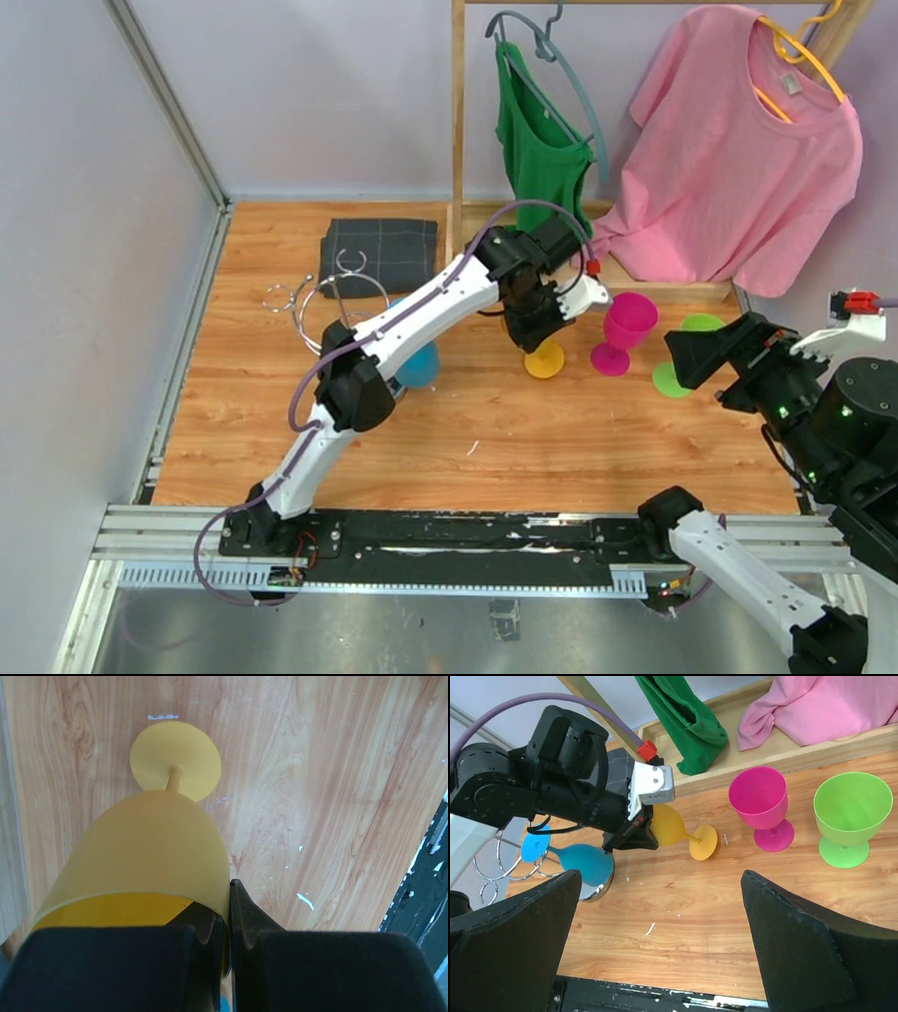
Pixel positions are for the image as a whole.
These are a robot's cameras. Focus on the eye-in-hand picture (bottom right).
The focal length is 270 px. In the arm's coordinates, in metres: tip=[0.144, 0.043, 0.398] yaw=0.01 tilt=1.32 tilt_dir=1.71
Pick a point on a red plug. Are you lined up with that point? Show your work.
Red plug: at (647, 749)
Spot straight below the gripper: (771, 937)
Gap right in the picture ~ -0.067 m
Gap up in the picture ~ 0.191 m
Picture right, in the arm's axes = (cos(yaw), sin(yaw)) = (cos(0.01), sin(0.01)) = (1.000, 0.010)
Picture up, in the arm's axes = (-sin(yaw), cos(yaw)) = (-0.010, 1.000)
Move = gap right * picture right + gap up * picture up = -0.067 * (1.000, 0.010) + 0.191 * (-0.010, 1.000) = (-0.069, 0.190) m
Target = tip + move = (0.144, 0.043) + (-0.069, 0.190) = (0.075, 0.233) m
Length of the move = sqrt((-0.069)**2 + 0.190**2) = 0.202 m
Lined up (within 0.02 m)? 0.202 >= 0.02, so no
